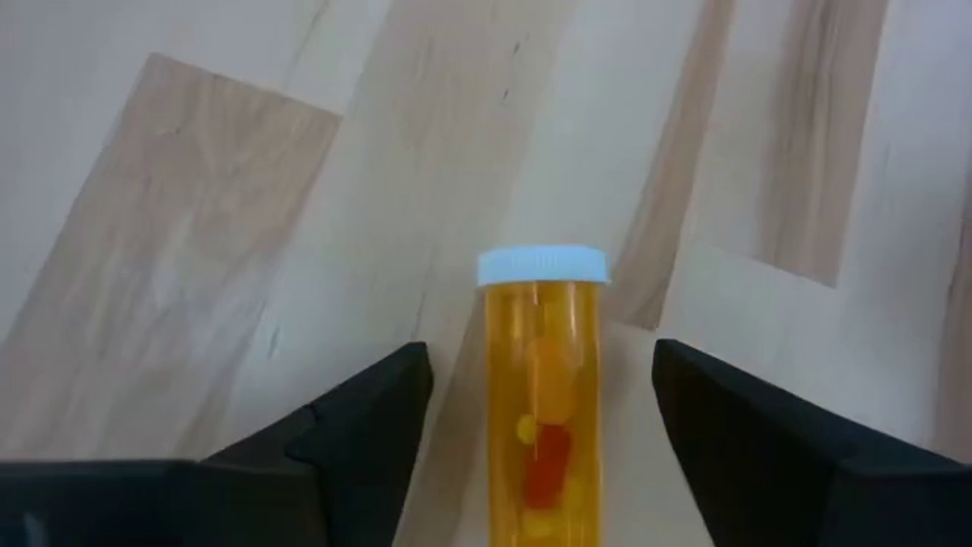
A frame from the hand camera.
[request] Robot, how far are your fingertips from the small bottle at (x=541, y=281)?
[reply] I'd put it at 0.027 m.
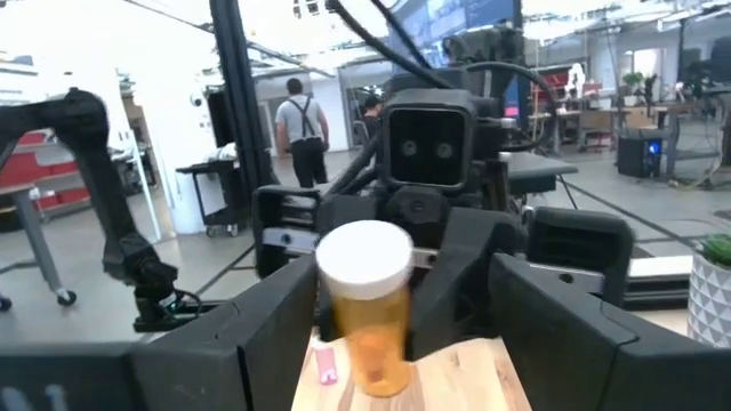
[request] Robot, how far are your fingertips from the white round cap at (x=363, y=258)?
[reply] I'd put it at 0.016 m.
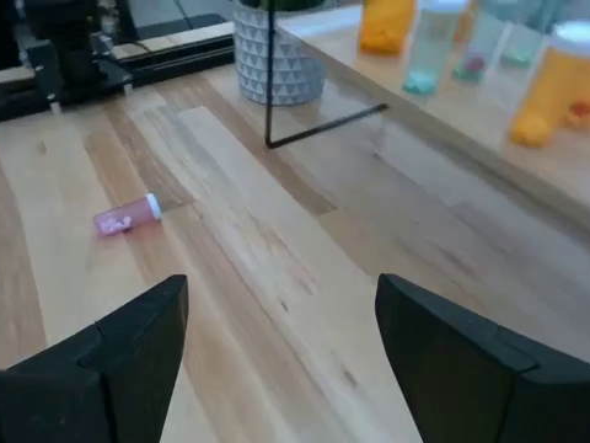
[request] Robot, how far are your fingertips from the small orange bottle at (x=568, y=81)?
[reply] I'd put it at 0.207 m.
